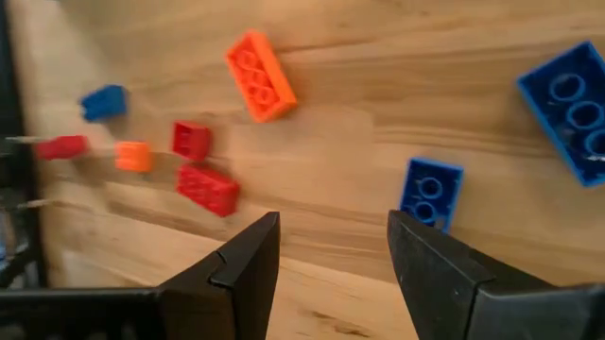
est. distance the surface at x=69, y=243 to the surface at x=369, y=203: 512mm
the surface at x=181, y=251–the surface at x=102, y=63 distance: 254mm
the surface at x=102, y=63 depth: 378mm
